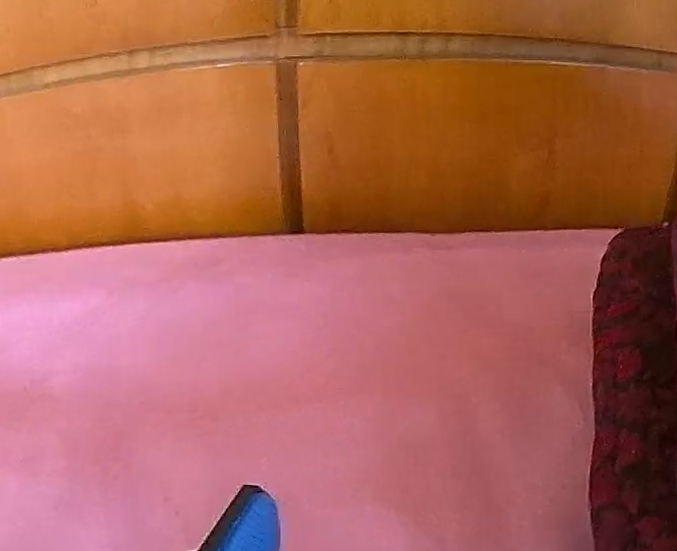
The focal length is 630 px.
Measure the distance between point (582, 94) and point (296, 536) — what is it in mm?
441

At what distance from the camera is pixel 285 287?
47.4 centimetres

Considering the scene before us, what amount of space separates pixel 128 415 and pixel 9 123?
34.3 centimetres

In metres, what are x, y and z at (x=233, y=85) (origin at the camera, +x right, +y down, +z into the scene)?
(-0.095, -0.162, 0.518)

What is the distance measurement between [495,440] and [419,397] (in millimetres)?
55

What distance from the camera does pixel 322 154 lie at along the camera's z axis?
0.55 meters

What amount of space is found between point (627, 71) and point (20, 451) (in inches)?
21.95

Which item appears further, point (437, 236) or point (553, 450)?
point (437, 236)

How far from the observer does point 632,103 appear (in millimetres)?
515

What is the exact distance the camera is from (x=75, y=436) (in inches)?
13.65

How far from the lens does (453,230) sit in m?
0.59

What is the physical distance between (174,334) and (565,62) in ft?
1.28

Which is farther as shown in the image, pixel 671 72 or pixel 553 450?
pixel 671 72

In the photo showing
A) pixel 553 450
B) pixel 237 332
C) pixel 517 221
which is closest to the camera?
pixel 553 450

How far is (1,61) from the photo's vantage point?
0.50 meters

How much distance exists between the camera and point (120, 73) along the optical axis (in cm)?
51.1

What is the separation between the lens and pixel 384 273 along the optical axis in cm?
48.4

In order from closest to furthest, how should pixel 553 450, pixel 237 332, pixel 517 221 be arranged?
1. pixel 553 450
2. pixel 237 332
3. pixel 517 221

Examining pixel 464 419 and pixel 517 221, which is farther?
pixel 517 221

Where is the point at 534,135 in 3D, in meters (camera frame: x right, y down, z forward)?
(0.174, -0.129, 0.540)

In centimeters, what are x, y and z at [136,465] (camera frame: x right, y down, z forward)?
(-11.5, 10.0, 32.3)

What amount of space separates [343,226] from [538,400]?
29.5 cm

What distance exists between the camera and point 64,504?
0.991 feet
